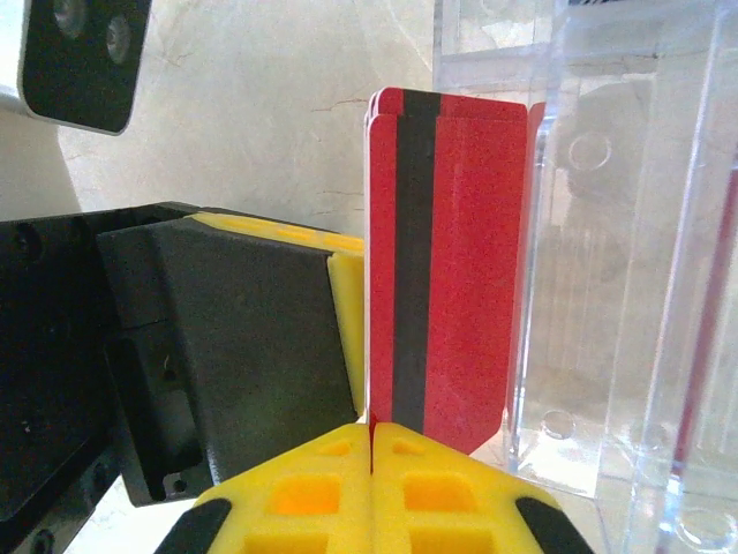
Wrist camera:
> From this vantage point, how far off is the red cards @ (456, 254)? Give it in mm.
91 millimeters
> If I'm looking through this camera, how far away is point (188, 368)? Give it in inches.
3.6 inches
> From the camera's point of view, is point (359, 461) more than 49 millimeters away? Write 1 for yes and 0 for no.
1
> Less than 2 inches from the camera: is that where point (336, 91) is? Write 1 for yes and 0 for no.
0
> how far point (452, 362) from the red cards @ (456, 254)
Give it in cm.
2.4 centimeters
